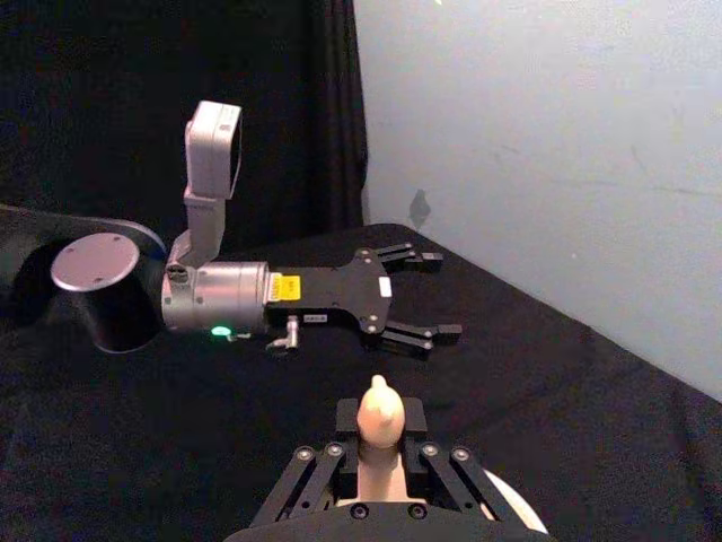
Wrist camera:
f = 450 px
Quick check: how far is the spot at pixel <695, 477> from the black curtain at <169, 68>? Answer in a sentence.
My estimate is 90.8 centimeters.
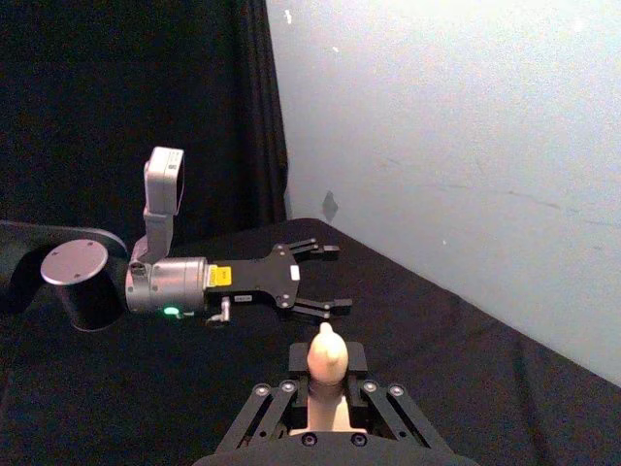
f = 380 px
Quick check: how far is the spot at pixel <314, 362> from the spot at pixel <559, 218>? Answer in a sentence.
My estimate is 40.6 centimeters.
